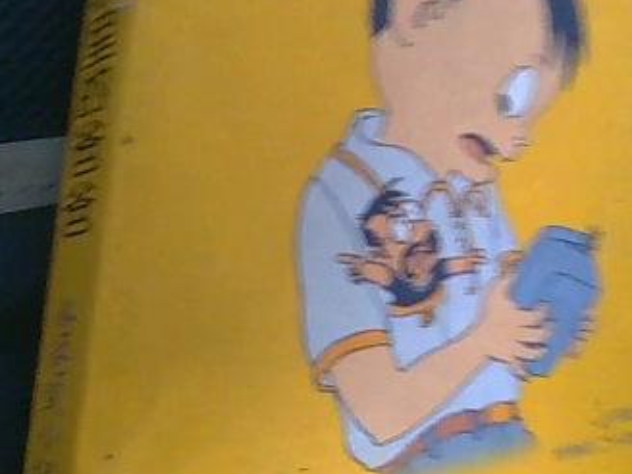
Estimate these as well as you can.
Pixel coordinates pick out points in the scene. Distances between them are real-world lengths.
The distance from point column 355, row 234 to point column 316, row 347 is 1.9 cm.
From where the picture was taken, point column 557, row 461 is about 15.8 cm away.
The distance separating point column 103, row 405 and point column 465, row 99 is roughly 8.2 cm.
